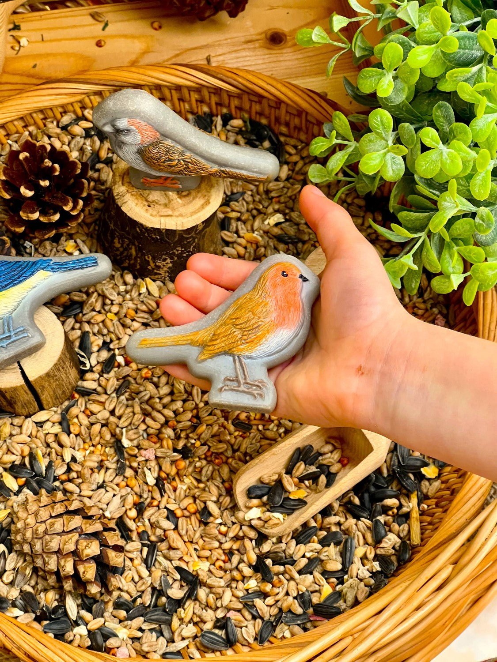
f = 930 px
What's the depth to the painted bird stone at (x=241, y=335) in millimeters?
Maybe 353mm.
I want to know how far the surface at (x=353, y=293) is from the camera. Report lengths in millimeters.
About 349mm.
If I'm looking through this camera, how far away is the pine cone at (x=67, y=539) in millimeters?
I'd estimate 361mm.
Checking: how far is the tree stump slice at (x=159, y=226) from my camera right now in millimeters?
The depth is 393mm.
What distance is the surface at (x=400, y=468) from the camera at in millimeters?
Roughly 403mm from the viewpoint.
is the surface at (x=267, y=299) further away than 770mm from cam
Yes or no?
No.
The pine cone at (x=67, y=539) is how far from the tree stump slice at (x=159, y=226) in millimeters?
About 133mm.
